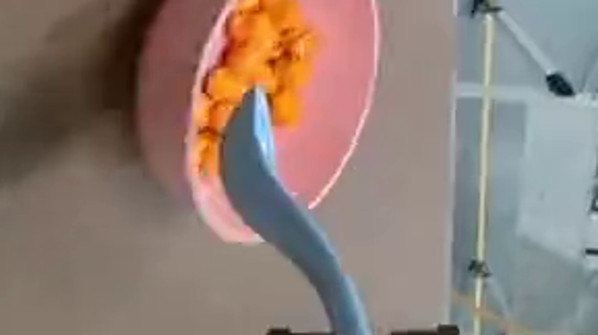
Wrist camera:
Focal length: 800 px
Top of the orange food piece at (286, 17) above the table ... 1.1 inches
